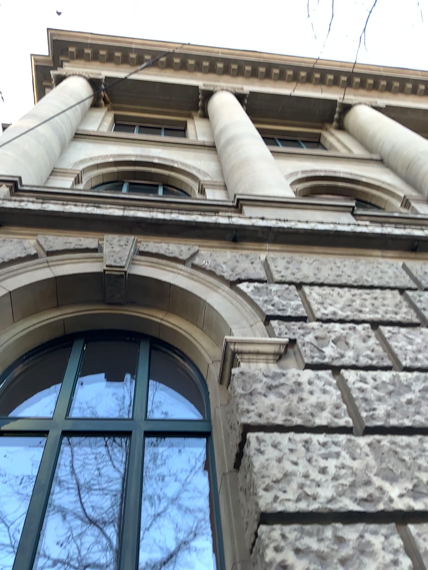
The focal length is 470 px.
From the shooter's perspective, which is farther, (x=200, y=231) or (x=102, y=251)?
(x=200, y=231)

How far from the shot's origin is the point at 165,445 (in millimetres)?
3240

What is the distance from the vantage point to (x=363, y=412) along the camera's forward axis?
277 cm

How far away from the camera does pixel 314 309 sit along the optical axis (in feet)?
12.0

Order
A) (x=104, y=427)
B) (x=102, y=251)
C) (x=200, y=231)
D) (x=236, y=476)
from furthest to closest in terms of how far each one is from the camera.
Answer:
(x=200, y=231) > (x=102, y=251) > (x=104, y=427) > (x=236, y=476)

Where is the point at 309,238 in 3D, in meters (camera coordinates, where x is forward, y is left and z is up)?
(4.65, -0.95, 0.41)

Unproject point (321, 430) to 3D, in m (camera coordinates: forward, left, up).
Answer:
(2.61, -0.59, -0.83)

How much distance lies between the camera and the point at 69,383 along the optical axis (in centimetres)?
410

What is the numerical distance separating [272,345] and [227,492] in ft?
3.34

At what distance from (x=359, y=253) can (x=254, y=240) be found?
101cm

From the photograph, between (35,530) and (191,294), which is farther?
(191,294)

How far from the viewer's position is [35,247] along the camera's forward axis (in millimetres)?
3941

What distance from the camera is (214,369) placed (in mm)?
3535

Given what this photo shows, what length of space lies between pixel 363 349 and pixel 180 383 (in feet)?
5.87

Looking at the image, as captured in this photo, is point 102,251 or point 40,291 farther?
point 102,251

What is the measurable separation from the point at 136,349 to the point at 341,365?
1738mm

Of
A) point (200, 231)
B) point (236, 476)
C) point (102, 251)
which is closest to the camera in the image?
point (236, 476)

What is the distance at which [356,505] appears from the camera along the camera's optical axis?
223cm

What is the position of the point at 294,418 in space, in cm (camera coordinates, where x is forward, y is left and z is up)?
(265, -45, -78)

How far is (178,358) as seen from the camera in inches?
158

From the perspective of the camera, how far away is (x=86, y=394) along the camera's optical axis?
4613 millimetres

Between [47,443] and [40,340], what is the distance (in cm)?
95

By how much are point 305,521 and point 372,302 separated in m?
2.09
